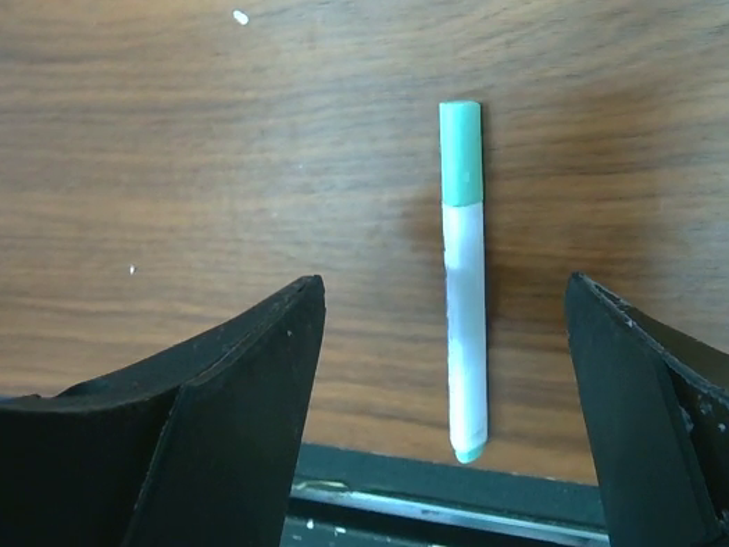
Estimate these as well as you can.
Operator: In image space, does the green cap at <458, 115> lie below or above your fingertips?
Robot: above
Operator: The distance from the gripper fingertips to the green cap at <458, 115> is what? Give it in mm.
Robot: 50
